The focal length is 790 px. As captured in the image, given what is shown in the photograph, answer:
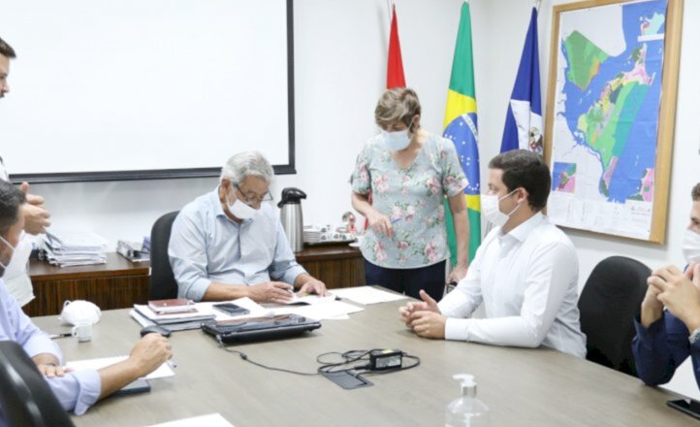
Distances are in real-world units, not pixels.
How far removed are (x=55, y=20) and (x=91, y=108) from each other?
18.1 inches

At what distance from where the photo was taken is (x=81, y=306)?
2635 mm

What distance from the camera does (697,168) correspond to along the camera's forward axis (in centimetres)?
390

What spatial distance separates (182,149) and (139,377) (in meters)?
2.50

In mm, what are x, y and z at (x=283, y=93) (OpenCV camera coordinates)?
(-389, -701, 4636)

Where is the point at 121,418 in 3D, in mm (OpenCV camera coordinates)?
(-540, 485, 1857)

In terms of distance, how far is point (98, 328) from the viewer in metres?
2.70

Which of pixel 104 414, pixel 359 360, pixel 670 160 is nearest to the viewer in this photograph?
pixel 104 414

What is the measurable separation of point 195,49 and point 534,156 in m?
2.37

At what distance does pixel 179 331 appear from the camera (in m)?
2.66

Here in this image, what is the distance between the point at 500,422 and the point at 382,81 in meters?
3.49

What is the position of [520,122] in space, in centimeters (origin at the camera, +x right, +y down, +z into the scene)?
(104, -56, 482)

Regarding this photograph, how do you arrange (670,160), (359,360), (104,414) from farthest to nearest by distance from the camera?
(670,160) → (359,360) → (104,414)

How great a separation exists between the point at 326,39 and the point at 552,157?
155 cm

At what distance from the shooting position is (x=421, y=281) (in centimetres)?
378

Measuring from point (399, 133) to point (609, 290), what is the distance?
133 cm

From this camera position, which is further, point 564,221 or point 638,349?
point 564,221

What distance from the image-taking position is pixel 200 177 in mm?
4453

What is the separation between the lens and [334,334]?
8.58 feet

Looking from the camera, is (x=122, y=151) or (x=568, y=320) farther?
(x=122, y=151)

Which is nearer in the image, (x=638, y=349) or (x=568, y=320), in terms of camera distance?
(x=638, y=349)

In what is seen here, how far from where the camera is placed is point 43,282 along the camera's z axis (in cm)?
358

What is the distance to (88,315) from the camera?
2.60 metres
